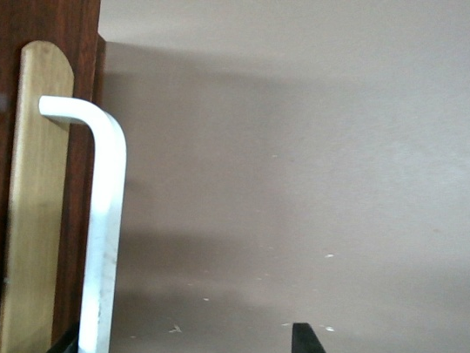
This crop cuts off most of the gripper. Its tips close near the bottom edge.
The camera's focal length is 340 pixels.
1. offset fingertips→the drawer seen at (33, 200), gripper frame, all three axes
left 6.3 centimetres, up 6.9 centimetres, back 2.2 centimetres
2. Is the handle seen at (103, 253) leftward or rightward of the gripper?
left
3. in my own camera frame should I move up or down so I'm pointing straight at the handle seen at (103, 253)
up
